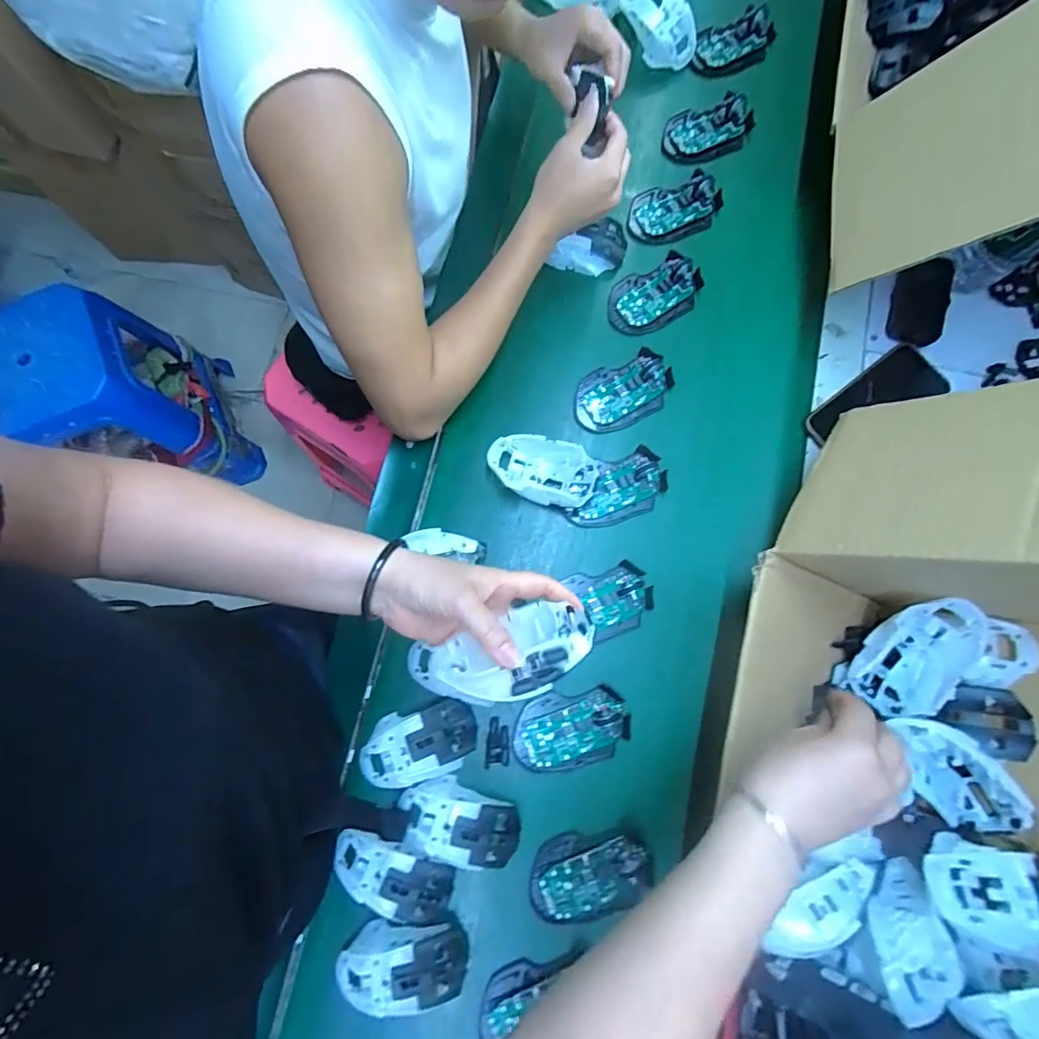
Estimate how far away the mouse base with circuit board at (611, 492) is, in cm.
54.7
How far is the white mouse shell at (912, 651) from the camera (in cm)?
43.7
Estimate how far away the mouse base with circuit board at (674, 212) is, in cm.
60.7
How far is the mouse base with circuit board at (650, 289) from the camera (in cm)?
58.6
